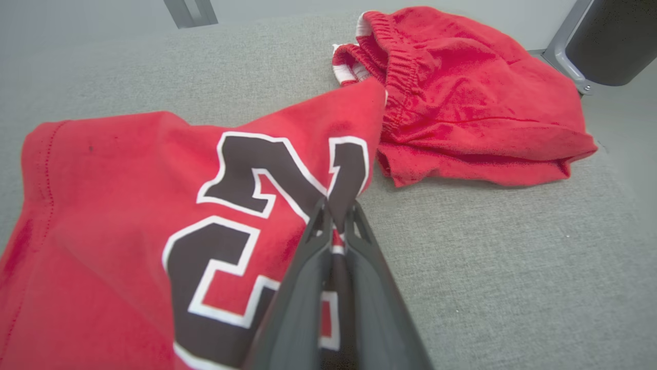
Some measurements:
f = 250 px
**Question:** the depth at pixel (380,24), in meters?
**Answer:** 0.184 m

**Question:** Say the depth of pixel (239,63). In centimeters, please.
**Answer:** 24.9 cm

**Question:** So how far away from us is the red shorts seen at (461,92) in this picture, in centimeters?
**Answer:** 17.2 cm

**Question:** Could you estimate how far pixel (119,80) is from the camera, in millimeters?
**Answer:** 243 mm

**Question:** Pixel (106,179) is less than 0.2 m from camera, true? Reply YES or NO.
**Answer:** YES

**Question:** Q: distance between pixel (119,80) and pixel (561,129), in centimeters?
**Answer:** 37.0 cm

